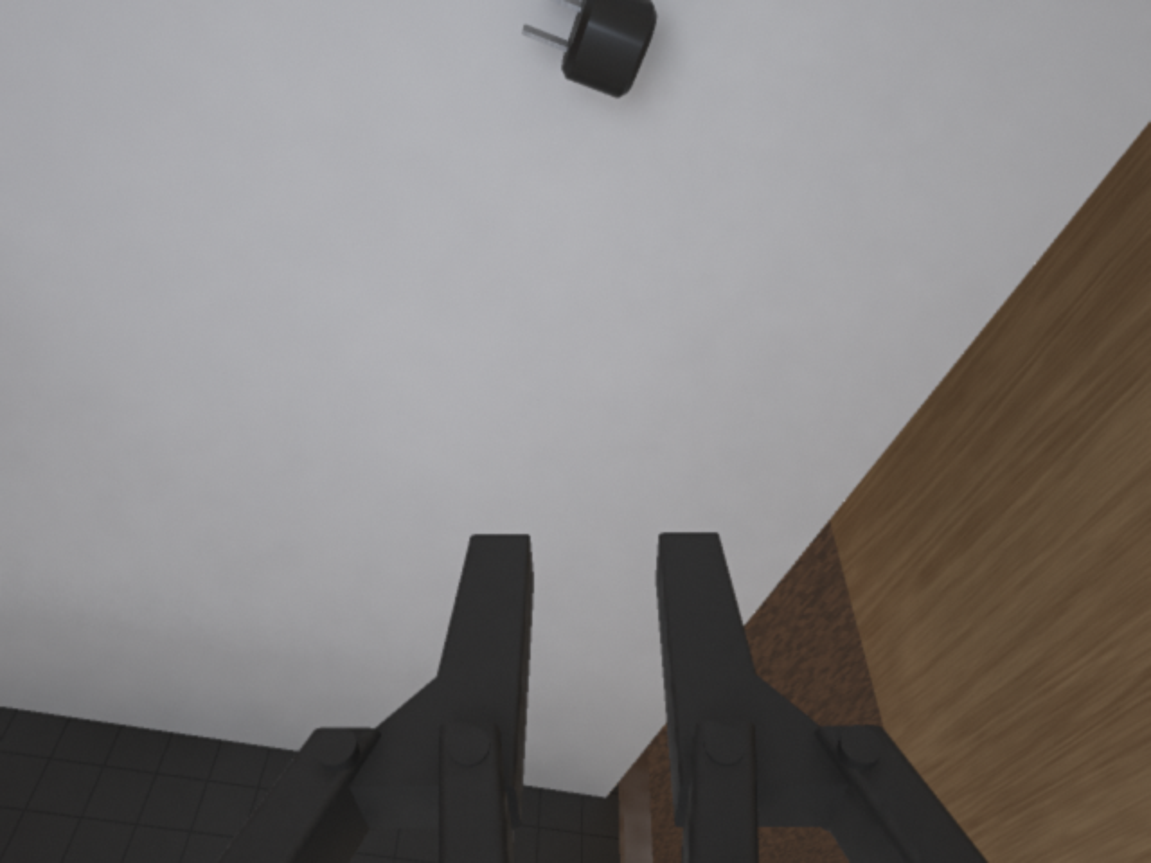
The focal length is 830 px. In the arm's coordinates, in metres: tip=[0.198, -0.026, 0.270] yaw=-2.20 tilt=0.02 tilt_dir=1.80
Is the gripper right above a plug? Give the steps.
Plug: at (603, 42)
Spot straight below the gripper: (597, 67)
Gap right in the picture ≈ 0.003 m
Gap up in the picture ≈ 0.008 m
Picture right, in the arm's axes = (cos(yaw), sin(yaw)) = (cos(-2.20), sin(-2.20)) = (-0.589, -0.808)
Picture up, in the arm's axes = (-sin(yaw), cos(yaw)) = (0.808, -0.589)
Move = gap right × picture right + gap up × picture up = 0.003 × (-0.589, -0.808) + 0.008 × (0.808, -0.589) = (0.005, -0.007) m
Goal = tip + move = (0.198, -0.026) + (0.005, -0.007) = (0.203, -0.033) m
Length of the move = √(0.005² + (-0.007)²) = 0.009 m
Lined up (within 0.02 m)? 0.009 < 0.02, so yes
